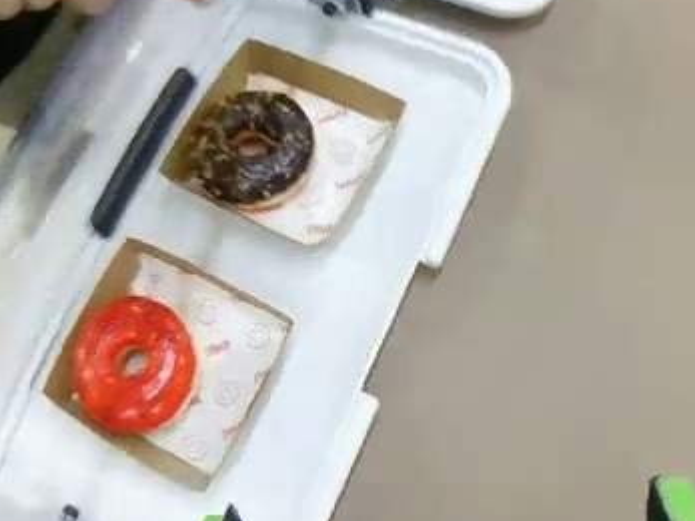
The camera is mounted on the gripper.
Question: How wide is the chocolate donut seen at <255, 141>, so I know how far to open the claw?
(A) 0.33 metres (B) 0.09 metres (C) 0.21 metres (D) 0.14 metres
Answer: B

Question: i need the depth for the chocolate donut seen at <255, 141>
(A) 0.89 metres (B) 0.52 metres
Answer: B

